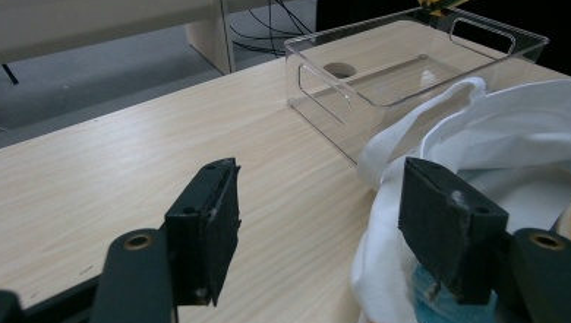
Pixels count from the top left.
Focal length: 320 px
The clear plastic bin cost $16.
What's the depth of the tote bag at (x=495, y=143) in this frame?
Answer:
Approximately 25.1 cm
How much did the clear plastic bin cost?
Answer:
$16
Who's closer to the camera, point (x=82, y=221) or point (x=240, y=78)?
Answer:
Point (x=82, y=221)
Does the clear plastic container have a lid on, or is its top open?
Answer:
Its top is open, with no lid on it.
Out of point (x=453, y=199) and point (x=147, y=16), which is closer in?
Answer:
Point (x=453, y=199)
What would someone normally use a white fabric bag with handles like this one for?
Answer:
It is normally used for carrying things such as shopping or personal items.
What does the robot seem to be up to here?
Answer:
The gripper seems to be reaching around a white cloth bag on the table, perhaps to handle it or something inside it.
